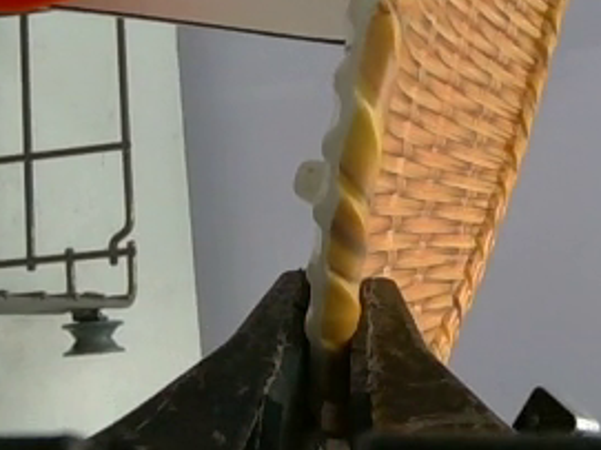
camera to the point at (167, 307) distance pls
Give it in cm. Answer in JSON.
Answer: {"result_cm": 76.9}
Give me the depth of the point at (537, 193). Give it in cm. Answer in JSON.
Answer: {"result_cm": 82.5}
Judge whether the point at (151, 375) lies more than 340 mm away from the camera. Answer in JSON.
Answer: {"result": true}
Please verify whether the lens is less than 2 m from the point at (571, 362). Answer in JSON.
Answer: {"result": true}
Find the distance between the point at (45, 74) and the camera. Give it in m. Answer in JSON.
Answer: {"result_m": 0.591}
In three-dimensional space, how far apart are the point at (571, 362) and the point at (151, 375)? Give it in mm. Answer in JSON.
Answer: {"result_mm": 386}
